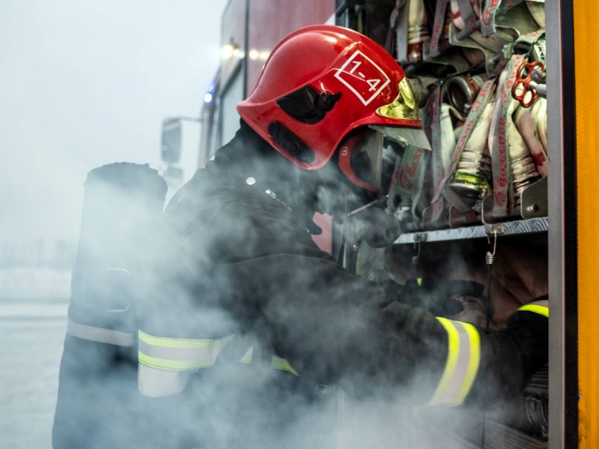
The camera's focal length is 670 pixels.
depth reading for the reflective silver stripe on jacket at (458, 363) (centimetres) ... 93.9
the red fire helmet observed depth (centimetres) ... 121.9
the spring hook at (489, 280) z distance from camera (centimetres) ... 124.3
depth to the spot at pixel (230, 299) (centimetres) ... 96.5
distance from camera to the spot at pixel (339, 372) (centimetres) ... 93.8
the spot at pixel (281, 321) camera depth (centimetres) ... 93.3
